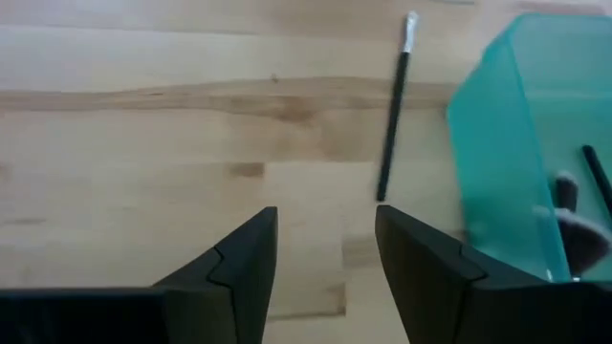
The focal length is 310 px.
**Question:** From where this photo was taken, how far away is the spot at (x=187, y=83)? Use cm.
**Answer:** 19.4cm.

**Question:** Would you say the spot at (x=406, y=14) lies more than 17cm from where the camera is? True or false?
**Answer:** true

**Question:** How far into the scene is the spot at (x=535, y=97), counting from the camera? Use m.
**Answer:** Depth: 0.221m.

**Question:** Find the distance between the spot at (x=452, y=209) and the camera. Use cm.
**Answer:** That's 19.3cm.

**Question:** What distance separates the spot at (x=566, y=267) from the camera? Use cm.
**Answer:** Its depth is about 12.9cm.

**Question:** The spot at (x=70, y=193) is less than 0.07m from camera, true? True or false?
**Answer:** false

